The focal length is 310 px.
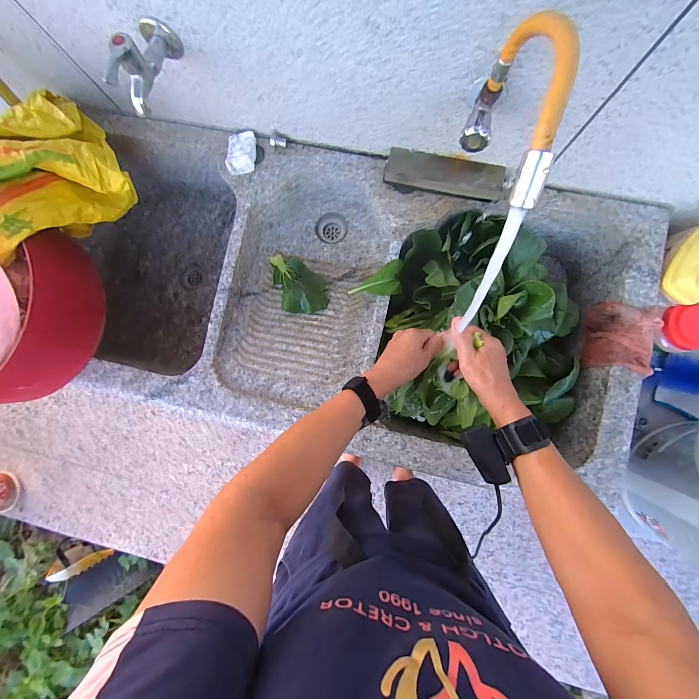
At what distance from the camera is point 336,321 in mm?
614

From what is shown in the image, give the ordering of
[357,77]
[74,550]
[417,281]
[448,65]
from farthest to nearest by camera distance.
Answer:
[74,550] > [417,281] > [357,77] > [448,65]

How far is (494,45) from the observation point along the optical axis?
354 millimetres

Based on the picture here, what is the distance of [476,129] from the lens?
1.268ft

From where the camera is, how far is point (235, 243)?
0.577 m

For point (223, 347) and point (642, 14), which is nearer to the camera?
point (642, 14)

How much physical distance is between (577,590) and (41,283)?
0.790m

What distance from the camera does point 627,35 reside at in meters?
0.318

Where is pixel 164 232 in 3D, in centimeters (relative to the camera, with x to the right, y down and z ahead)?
(-47.5, -30.2, 80.0)

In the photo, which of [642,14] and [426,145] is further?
[426,145]

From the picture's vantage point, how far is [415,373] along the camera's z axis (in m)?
0.438

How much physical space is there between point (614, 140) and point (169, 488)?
166.1 cm

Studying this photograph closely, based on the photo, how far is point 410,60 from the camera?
391 millimetres

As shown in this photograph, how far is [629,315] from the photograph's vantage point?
0.515 m

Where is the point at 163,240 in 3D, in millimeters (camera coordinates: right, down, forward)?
(-479, -280, 799)

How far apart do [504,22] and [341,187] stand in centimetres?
35.2

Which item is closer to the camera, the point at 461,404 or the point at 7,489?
the point at 461,404

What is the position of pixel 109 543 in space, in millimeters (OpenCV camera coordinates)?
(-1002, 813, 1300)

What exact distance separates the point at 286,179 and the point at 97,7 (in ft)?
1.017

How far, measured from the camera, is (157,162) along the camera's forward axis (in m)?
0.687

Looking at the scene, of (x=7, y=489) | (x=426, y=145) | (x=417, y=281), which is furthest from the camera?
(x=7, y=489)

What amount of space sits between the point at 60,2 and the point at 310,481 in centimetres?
71.4

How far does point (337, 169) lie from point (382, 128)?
0.345ft
